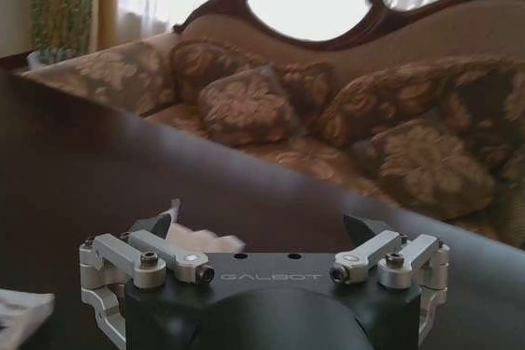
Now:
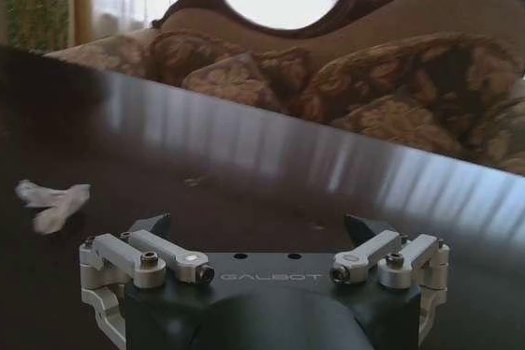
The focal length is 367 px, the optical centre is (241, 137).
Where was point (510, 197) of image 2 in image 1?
out of view
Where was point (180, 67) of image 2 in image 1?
[199, 77]
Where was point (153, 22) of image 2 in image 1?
[175, 27]
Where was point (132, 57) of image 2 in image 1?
[150, 65]
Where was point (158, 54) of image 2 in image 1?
[177, 62]
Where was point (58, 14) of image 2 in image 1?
[81, 15]
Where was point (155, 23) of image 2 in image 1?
[177, 28]
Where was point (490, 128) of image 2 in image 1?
out of view
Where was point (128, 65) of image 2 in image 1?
[146, 73]
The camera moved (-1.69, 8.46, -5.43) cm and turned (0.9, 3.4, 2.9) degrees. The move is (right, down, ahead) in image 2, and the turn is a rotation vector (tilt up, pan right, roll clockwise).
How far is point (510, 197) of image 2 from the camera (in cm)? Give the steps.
Match in image 1: out of view, so can't triangulate
Depth ≈ 41.6 cm
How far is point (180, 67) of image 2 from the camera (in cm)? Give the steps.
Match in image 1: (199, 77)
Lens distortion: small
With the camera's turn undone = (199, 77) rotated by (-0.9, -3.4, -2.9) degrees = (174, 85)
Parallax in y = 85 - 67 = 18 px
Pixels from centre = 85 - 137 = -52 px
Depth = (focal length × move down - pixels from centre × move ahead) / parallax = (367 × 8.46 - (-52) × (-5.43)) / 18 = (3104.82 - 282.36) / 18 = 2822.46 / 18 = 156.8 cm
